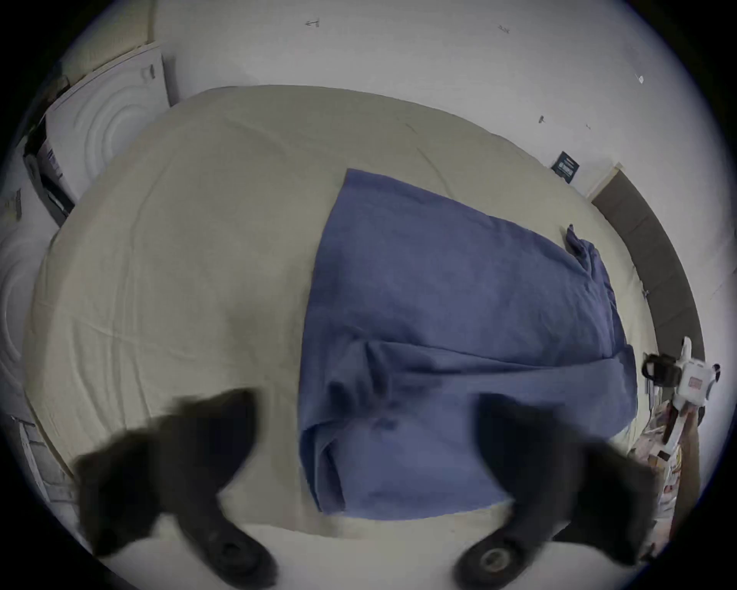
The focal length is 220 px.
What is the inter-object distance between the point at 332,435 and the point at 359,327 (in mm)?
79

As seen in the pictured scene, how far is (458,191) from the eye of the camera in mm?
280

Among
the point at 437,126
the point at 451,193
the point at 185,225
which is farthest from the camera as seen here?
the point at 437,126

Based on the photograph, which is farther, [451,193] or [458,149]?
[458,149]

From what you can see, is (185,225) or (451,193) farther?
(451,193)

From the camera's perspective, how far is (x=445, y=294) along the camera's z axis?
19.1cm

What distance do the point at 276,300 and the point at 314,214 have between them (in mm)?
98

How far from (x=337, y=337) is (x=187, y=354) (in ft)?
0.401

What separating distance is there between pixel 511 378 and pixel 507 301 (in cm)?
9.6

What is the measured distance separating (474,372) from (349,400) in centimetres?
9.2

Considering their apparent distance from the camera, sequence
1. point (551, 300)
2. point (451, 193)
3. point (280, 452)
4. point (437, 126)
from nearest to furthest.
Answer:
point (280, 452), point (551, 300), point (451, 193), point (437, 126)

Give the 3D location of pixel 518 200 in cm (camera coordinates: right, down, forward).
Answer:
(28.8, -18.5, 33.0)

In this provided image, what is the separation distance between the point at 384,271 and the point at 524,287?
0.180 metres

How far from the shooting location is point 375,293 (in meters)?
0.176

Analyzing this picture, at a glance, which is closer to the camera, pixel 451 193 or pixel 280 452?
pixel 280 452

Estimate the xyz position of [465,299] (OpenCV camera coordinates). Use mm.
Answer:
(92, 4, 195)

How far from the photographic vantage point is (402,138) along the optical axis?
1.090ft

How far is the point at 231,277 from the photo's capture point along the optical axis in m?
0.160

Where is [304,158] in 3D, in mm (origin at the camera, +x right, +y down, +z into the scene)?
(-86, -184, 246)

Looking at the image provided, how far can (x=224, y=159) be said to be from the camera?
0.732ft

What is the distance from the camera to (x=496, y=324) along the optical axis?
187 mm

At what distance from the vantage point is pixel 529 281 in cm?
23.2

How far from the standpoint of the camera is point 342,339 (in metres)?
0.154
